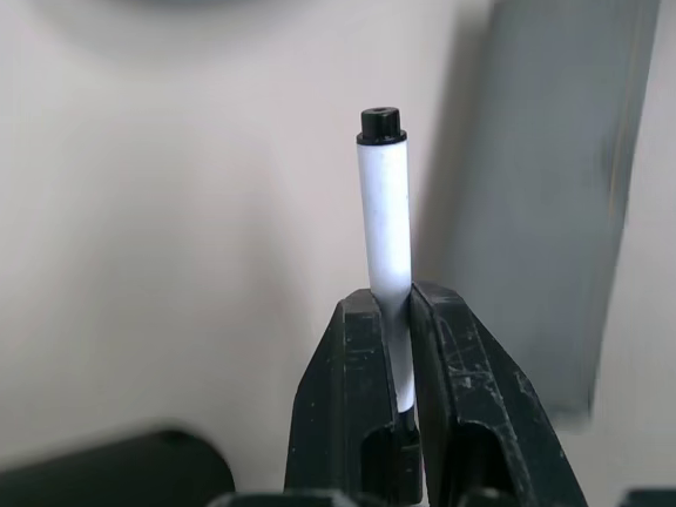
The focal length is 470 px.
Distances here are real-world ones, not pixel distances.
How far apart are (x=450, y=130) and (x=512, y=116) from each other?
2.9 cm

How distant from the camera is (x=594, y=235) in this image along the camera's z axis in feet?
0.53

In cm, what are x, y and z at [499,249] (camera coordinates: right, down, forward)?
(5.8, -0.1, 16.7)

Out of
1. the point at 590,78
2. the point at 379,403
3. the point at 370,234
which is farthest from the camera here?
the point at 590,78

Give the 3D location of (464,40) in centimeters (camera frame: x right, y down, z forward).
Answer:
(5.5, -9.3, 20.0)

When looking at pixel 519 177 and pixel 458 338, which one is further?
pixel 519 177

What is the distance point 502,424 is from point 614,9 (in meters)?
0.17

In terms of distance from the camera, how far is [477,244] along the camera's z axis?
0.556 ft

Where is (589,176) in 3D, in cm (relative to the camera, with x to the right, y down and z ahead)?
(8.9, -2.7, 16.3)

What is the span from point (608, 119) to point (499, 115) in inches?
1.48

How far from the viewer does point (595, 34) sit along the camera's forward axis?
16.5cm

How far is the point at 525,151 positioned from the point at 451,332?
0.12 meters

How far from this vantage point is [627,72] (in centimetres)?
16.3

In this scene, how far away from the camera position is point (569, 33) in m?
0.17

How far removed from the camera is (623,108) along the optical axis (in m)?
0.16

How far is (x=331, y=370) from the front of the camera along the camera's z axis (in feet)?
0.23

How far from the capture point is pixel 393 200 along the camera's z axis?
8.7 centimetres

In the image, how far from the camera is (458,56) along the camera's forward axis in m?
0.20

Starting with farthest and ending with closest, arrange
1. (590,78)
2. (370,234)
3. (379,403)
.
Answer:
(590,78)
(370,234)
(379,403)

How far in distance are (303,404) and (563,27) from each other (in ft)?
0.56

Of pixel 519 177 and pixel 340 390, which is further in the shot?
pixel 519 177

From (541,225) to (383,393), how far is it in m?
0.12
